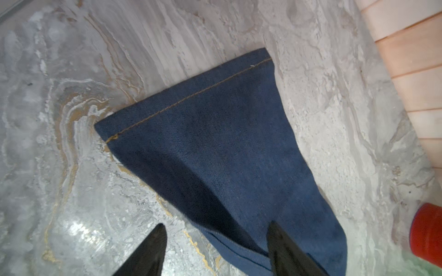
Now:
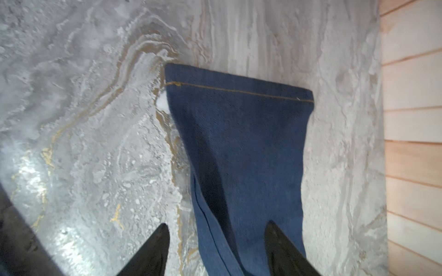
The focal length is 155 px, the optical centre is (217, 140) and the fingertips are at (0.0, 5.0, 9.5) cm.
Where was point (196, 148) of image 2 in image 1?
[170, 177]
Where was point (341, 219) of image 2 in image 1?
[358, 150]
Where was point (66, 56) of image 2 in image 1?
[11, 169]
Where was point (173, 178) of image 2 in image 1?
[167, 212]
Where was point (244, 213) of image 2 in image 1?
[248, 206]
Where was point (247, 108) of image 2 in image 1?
[203, 109]
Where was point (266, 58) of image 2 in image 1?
[198, 45]
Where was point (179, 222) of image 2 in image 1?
[193, 243]
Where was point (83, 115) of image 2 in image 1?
[57, 208]
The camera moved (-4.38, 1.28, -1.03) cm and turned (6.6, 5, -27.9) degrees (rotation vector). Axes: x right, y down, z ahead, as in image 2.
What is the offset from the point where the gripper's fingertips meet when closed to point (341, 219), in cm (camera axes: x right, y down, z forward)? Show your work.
In image 1: (358, 150)
Lens distortion: small
Without the rotation = (358, 150) rotated by (-6.6, -5, 27.9) degrees = (316, 226)
Disparity in x = 316 − 341 = -25 px
Pixels from centre = 316 − 217 = 99 px
Depth = (focal length × move right − pixels from centre × move ahead) ÷ disparity = (155 × (-4.38) − 99 × (-1.03)) ÷ (-25) = (-678.9 − (-101.97)) ÷ (-25) = -576.93 ÷ (-25) = 23.1 cm
Right of the camera ≈ 18.7 cm
Down from the camera ≈ 10.9 cm
Offset = (right, down, depth) − fingertips = (18.7, 10.9, 23.1) − (0.0, 5.0, 9.5) = (18.7, 5.9, 13.6) cm
Between the fingers? no
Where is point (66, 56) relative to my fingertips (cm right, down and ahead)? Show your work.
In image 1: (11, 169)
Lens distortion: small
Without the rotation = (11, 169) rotated by (-6.6, -5, 27.9) degrees = (-21, 75)
Disparity in x = -21 − 66 = -87 px
Pixels from centre = -21 − 217 = -238 px
Depth = (focal length × move right − pixels from centre × move ahead) ÷ disparity = (155 × (-4.38) − (-238) × (-1.03)) ÷ (-87) = (-678.9 − 245.14) ÷ (-87) = -924.04 ÷ (-87) = 10.6 cm
Right of the camera ≈ -10.3 cm
Down from the camera ≈ -5.5 cm
Offset = (right, down, depth) − fingertips = (-10.3, -5.5, 10.6) − (0.0, 5.0, 9.5) = (-10.3, -10.5, 1.1) cm
Between the fingers? no
